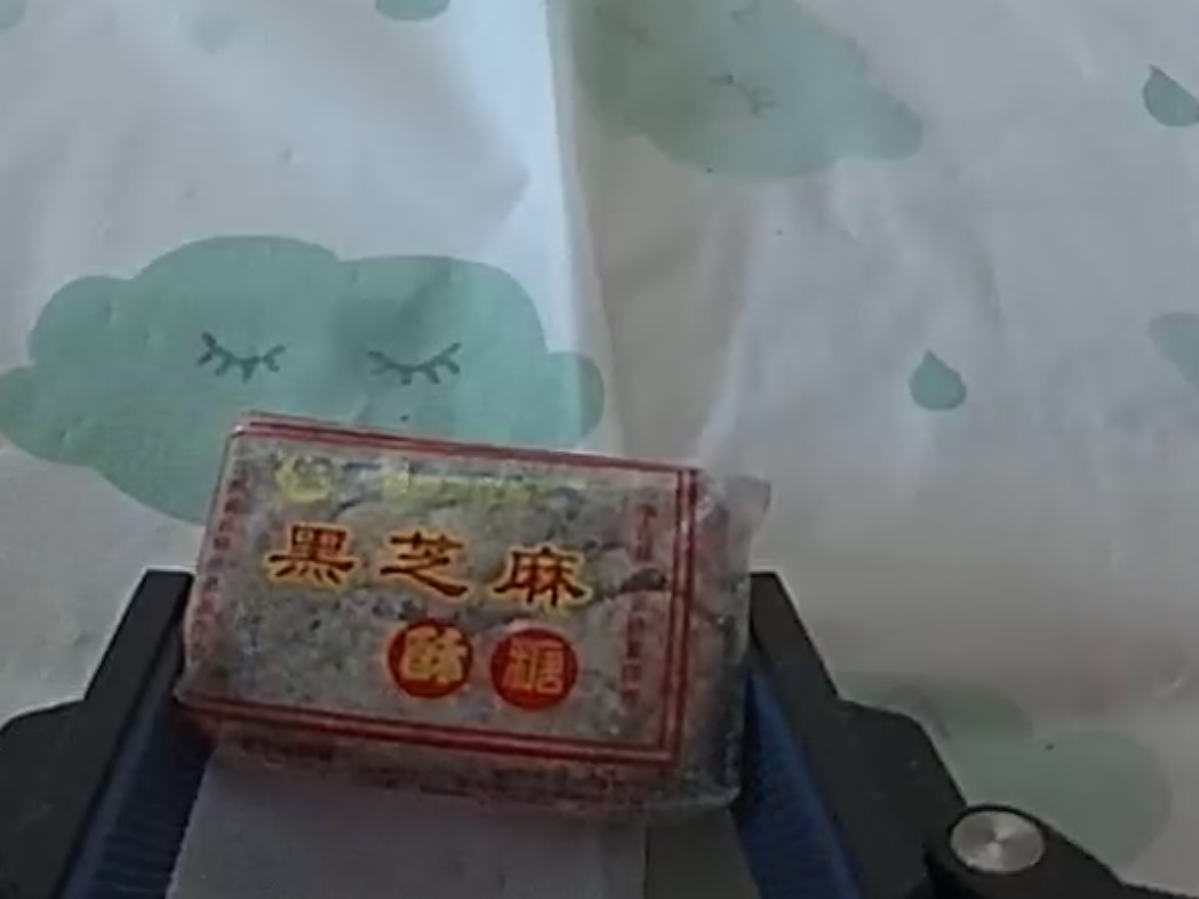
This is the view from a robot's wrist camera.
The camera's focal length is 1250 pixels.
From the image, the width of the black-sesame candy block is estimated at three centimetres.
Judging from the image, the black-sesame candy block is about five centimetres long.
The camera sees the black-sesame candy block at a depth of ten centimetres.
